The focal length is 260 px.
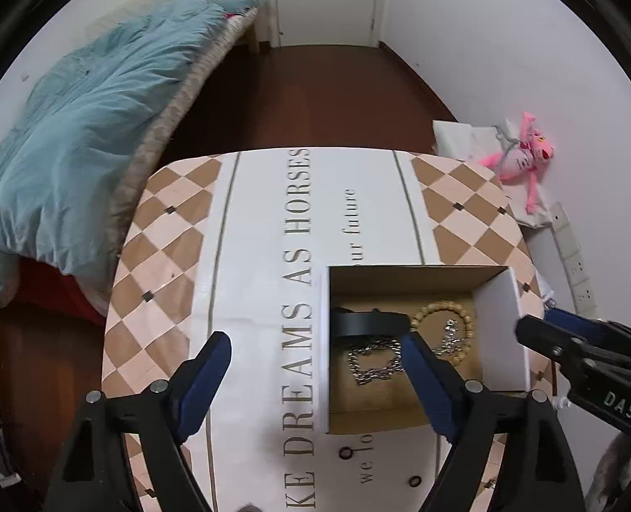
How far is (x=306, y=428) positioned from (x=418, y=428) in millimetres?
109

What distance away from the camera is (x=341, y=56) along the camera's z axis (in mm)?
1517

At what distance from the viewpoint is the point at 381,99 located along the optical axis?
120.0cm

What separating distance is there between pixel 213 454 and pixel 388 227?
0.310 metres

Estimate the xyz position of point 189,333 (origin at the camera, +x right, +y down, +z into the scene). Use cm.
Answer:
(-13.0, 7.8, 23.0)

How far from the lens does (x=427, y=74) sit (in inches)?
45.19

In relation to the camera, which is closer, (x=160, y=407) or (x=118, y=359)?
(x=160, y=407)

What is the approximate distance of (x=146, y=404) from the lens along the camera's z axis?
5.8 centimetres

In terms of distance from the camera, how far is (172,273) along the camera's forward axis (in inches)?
10.16

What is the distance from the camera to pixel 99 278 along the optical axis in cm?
27.4

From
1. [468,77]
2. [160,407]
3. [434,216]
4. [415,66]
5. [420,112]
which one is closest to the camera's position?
[160,407]

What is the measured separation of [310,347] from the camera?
228 millimetres

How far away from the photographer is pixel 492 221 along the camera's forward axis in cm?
29.5

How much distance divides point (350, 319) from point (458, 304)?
132mm

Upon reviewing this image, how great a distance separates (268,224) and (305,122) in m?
0.984

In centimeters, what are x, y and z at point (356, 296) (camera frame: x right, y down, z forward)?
(4.0, 4.0, 24.3)

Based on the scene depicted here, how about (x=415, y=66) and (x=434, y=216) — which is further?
(x=415, y=66)

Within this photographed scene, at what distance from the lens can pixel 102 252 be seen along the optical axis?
271mm

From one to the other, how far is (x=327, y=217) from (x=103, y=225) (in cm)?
32.5

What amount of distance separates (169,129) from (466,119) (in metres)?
1.214

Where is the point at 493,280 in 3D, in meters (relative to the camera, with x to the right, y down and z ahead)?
(0.178, 0.023, 0.208)

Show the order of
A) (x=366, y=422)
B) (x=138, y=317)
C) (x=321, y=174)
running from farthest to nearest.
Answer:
(x=321, y=174), (x=138, y=317), (x=366, y=422)

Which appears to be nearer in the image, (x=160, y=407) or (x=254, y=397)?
(x=160, y=407)
